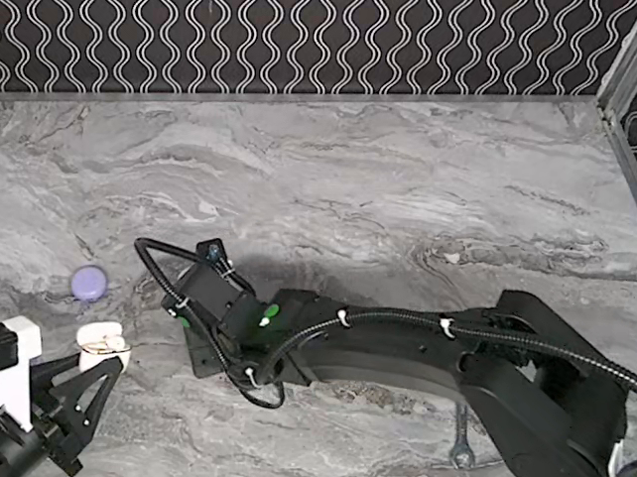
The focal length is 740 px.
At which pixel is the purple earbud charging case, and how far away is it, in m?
(89, 284), 1.004 m
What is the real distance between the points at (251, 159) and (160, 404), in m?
0.41
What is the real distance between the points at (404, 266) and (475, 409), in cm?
54.3
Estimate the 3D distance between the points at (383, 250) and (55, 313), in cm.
46.2
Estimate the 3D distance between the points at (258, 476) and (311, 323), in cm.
29.9
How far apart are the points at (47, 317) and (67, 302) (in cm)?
3.3
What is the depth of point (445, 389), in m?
0.54
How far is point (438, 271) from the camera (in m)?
1.03
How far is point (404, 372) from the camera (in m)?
0.57
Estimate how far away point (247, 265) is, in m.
1.02
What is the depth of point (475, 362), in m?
0.52
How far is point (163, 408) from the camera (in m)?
0.91
